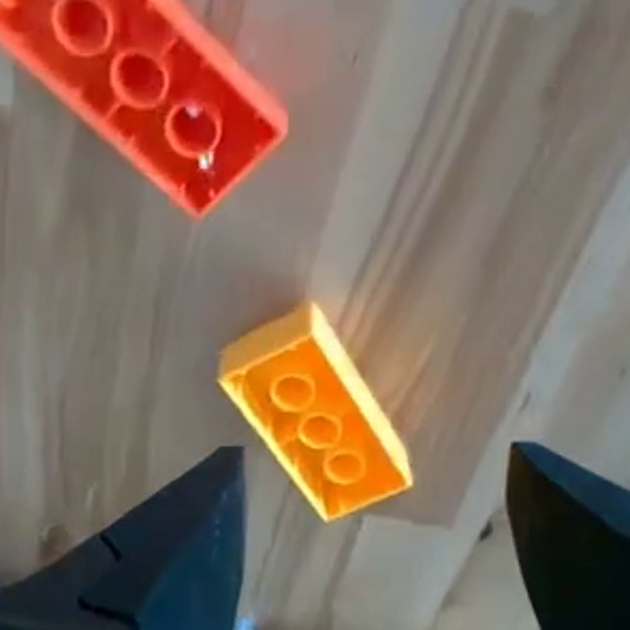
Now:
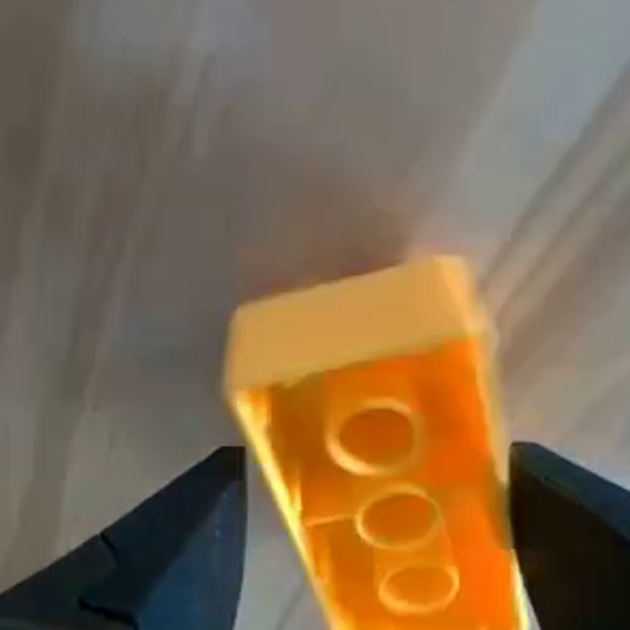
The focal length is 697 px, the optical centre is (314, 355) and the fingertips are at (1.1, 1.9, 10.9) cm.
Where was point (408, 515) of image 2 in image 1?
[323, 428]
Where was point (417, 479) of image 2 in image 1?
[319, 408]
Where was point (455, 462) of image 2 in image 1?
[334, 396]
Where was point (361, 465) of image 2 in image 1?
[291, 406]
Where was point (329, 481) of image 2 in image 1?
[281, 419]
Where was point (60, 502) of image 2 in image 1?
[148, 455]
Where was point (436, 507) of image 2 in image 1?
[334, 420]
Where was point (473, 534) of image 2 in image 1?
[355, 428]
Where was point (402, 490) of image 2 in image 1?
[314, 415]
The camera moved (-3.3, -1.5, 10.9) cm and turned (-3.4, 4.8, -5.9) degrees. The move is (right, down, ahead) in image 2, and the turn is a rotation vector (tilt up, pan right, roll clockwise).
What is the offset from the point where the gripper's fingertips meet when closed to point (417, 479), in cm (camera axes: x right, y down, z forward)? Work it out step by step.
Match in image 1: (319, 408)
Lens distortion: small
Corrected for the turn = (319, 408) rotated by (3.4, -4.8, 5.9) degrees = (257, 364)
Parallax in x = 257 − 417 = -160 px
Pixels from centre = 257 − 314 = -57 px
Depth = (focal length × move right − pixels from centre × move ahead) ÷ parallax = (697 × (-3.3) − (-57) × 10.9) ÷ (-160) = (-2300.1 − (-621.3)) ÷ (-160) = -1678.8 ÷ (-160) = 10.5 cm
Right of the camera = (x − centre x) × depth ÷ focal length = (417 − 314) × 10.5 ÷ 697 = 1.6 cm
Down from the camera = (y − centre y) × depth ÷ focal length = (479 − 355) × 10.5 ÷ 697 = 1.9 cm
Offset = (right, down, depth) − fingertips = (1.6, 1.9, 10.5) − (1.1, 1.9, 10.9) = (0.5, 0.0, -0.4) cm
If I closed now, would that point be between the fingertips? yes
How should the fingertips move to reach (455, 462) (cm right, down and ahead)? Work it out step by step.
Match in image 1: (334, 396)
Lens distortion: small
Corrected for the turn = (334, 396) rotated by (3.4, -4.8, 5.9) degrees = (273, 353)
Parallax in x = 273 − 455 = -182 px
Pixels from centre = 273 − 314 = -41 px
Depth = (focal length × move right − pixels from centre × move ahead) ÷ parallax = (697 × (-3.3) − (-41) × 10.9) ÷ (-182) = (-2300.1 − (-446.9)) ÷ (-182) = -1853.2 ÷ (-182) = 10.2 cm
Right of the camera = (x − centre x) × depth ÷ focal length = (455 − 314) × 10.2 ÷ 697 = 2.1 cm
Down from the camera = (y − centre y) × depth ÷ focal length = (462 − 355) × 10.2 ÷ 697 = 1.6 cm
Offset = (right, down, depth) − fingertips = (2.1, 1.6, 10.2) − (1.1, 1.9, 10.9) = (1.0, -0.3, -0.7) cm
If I closed now, would that point be between the fingertips? yes
